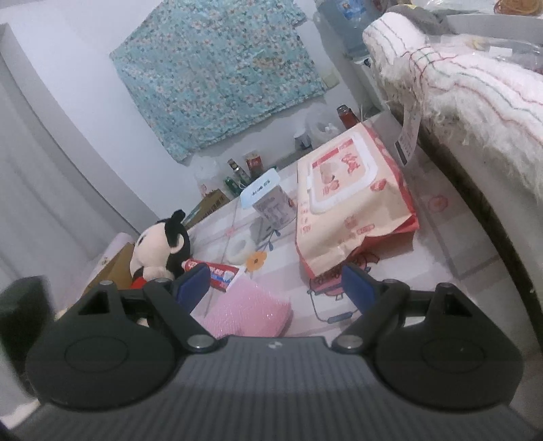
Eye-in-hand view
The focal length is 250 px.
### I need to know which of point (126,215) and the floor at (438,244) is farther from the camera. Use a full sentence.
Between point (126,215) and the floor at (438,244), the greater distance from the camera belongs to point (126,215).

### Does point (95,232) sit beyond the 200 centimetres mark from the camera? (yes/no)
no

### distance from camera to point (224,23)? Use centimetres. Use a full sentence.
Point (224,23) lies at roughly 128.9 centimetres from the camera.

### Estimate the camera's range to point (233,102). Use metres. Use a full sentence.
The distance from the camera to point (233,102) is 1.617 metres.

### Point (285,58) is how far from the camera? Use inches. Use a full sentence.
The distance from the camera to point (285,58) is 55.5 inches.

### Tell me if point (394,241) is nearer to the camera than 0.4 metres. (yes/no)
yes

